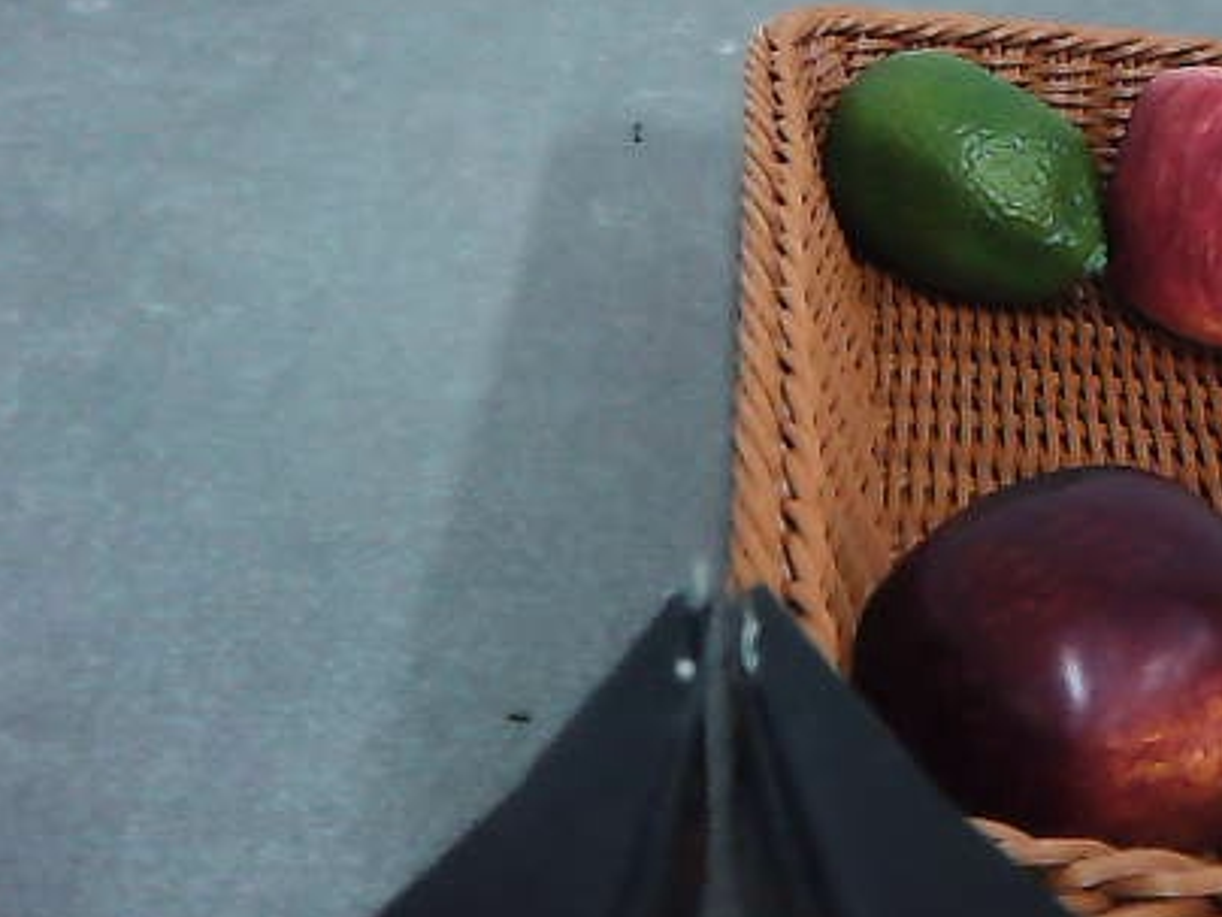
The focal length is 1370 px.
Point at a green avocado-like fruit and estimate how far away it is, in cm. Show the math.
Position in the image: (960, 180)
Edges: (834, 113), (1102, 259)
Span in the image = sqrt((1102 - 834)**2 + (259 - 113)**2) = 305 px
Real span ~ 8.0 cm
Depth = focal length * real span / span in the image = 1370 * 8.0 / 305 = 35.9 cm
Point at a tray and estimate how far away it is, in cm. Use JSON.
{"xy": [893, 400], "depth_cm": 33.3}
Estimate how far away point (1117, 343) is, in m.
0.366
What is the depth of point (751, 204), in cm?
30.3
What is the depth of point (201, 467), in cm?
30.8
